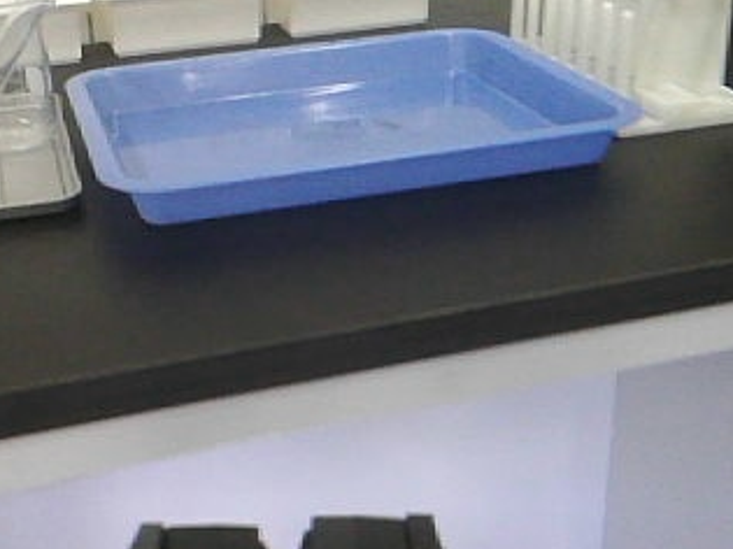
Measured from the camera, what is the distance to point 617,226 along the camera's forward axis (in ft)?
2.077

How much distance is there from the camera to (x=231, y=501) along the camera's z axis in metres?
1.000

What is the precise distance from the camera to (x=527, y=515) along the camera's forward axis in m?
1.125

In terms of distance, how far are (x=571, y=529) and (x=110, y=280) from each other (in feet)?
2.319

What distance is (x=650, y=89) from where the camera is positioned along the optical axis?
0.784 metres

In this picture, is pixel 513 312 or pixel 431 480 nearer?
pixel 513 312

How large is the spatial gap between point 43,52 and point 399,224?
0.925 ft

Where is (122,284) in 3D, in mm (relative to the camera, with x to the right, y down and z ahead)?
(-125, 5, 578)

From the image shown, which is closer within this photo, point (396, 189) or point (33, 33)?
point (396, 189)

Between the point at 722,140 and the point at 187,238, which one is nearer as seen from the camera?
the point at 187,238

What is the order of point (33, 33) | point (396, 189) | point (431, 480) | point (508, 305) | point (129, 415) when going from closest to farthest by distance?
1. point (129, 415)
2. point (508, 305)
3. point (396, 189)
4. point (33, 33)
5. point (431, 480)

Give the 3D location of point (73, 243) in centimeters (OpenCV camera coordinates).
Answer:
(-16.2, -1.7, 62.5)

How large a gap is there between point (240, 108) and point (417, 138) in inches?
6.05

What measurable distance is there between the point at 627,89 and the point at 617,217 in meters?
0.170

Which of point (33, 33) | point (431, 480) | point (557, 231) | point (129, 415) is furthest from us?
point (431, 480)

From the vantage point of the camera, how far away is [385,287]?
572 millimetres

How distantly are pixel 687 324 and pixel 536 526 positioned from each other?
57.7 cm

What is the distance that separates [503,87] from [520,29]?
9.4 centimetres

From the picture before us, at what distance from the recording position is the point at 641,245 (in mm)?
610

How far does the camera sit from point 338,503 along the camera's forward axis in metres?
1.061

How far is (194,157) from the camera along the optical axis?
2.432 feet

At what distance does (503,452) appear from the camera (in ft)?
3.557

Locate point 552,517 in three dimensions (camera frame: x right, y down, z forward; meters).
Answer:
(0.182, 0.240, 1.137)
